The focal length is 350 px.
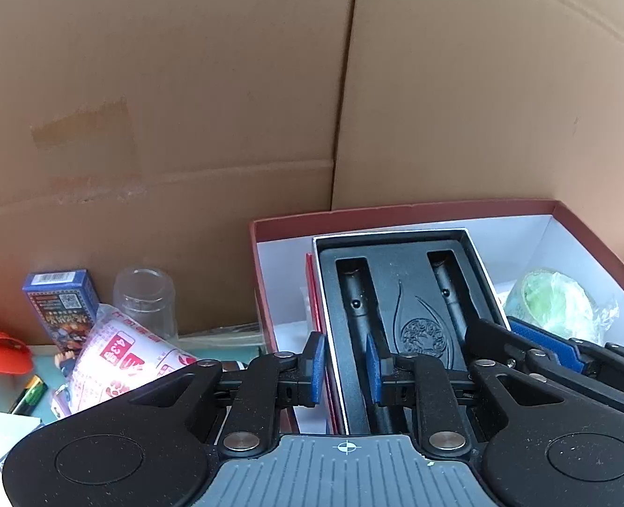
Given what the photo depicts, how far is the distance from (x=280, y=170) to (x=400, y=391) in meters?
0.163

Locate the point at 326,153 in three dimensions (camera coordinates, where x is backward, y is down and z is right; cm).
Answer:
(-22.1, -6.5, 0.9)

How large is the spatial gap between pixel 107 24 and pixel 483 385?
229mm

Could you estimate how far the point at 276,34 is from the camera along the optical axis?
0.164m

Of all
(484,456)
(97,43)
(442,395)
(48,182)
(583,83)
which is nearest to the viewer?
(484,456)

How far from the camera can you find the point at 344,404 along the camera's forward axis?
131mm

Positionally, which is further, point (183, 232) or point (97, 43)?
point (183, 232)

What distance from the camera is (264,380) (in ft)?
0.286

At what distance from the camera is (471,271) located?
0.177m

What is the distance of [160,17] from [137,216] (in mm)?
128

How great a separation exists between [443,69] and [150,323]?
0.253 m

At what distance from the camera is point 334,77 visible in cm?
18.8

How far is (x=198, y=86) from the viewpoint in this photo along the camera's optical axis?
0.174 metres

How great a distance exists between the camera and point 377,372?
106mm

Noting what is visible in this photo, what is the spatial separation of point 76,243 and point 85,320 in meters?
0.067

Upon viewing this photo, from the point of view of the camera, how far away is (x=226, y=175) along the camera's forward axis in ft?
0.700

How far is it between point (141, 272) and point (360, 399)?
0.182 m

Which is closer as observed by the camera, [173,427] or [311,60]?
[173,427]

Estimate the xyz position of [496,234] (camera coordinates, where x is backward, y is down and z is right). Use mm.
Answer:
(-280, -17, 163)

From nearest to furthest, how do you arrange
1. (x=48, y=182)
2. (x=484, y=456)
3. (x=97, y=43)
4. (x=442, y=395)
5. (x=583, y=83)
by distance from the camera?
1. (x=484, y=456)
2. (x=442, y=395)
3. (x=97, y=43)
4. (x=48, y=182)
5. (x=583, y=83)

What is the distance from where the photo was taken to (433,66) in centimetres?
18.9

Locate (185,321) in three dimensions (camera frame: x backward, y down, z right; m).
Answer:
(-0.284, 0.058, -0.110)

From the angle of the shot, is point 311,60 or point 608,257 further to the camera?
point 608,257
